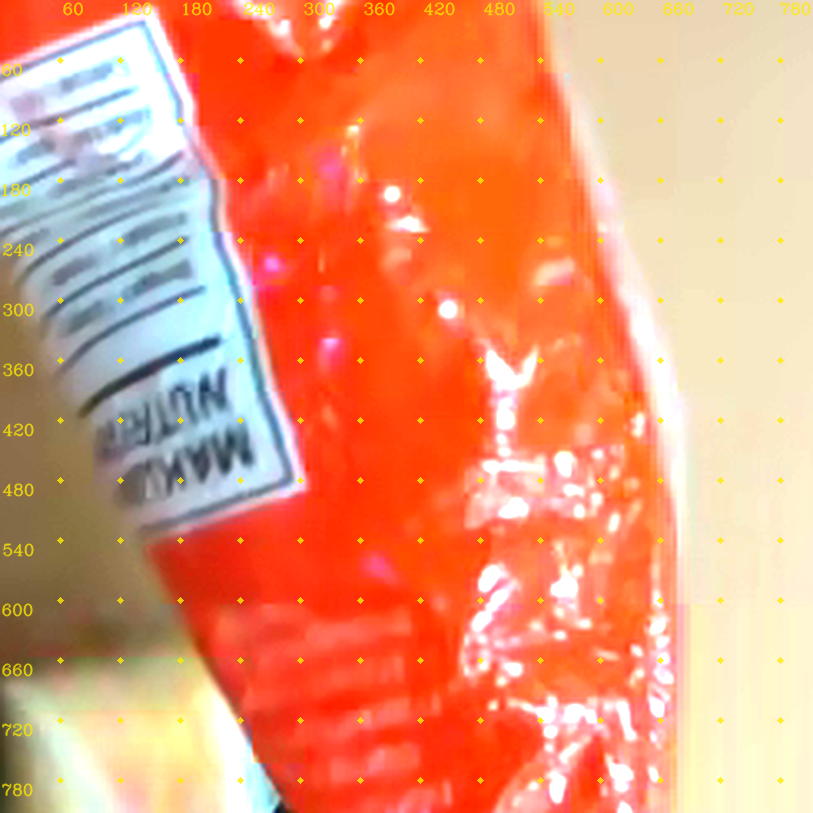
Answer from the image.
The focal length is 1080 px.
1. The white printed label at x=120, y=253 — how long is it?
3.0 cm or so.
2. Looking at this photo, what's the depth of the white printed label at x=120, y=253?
Depth: 6.4 cm.
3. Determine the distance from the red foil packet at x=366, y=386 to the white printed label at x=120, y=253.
Around 1.7 cm, point to point.
